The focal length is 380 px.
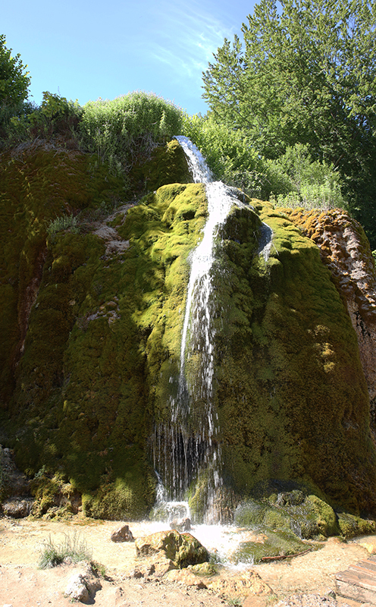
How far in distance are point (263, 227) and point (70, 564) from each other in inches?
248

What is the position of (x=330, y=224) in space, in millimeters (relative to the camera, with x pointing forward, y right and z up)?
(7816, 2978, 1635)

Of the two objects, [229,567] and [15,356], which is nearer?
[229,567]

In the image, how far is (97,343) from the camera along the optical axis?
6613 mm

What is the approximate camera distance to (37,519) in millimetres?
5023

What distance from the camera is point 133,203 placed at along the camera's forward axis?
962 cm

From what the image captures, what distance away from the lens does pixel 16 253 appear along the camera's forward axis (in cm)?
847

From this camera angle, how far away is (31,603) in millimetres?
2896

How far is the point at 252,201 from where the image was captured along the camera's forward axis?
866cm

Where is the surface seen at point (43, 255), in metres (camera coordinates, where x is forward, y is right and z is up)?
(8.12, -3.12, 1.04)

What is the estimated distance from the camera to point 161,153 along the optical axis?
416 inches

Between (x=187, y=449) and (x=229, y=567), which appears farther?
(x=187, y=449)

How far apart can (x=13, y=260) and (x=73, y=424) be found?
14.2 ft

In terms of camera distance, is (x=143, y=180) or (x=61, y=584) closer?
(x=61, y=584)

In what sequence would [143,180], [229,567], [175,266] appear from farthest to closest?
[143,180]
[175,266]
[229,567]

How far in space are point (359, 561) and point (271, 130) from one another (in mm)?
19281

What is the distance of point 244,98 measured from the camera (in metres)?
20.5

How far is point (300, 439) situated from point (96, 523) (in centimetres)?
311

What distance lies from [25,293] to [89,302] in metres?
1.78

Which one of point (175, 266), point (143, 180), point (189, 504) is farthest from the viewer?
point (143, 180)

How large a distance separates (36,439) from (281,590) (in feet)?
13.6

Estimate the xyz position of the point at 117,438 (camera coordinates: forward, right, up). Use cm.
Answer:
(583, -109, -210)

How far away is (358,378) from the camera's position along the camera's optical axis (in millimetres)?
6270
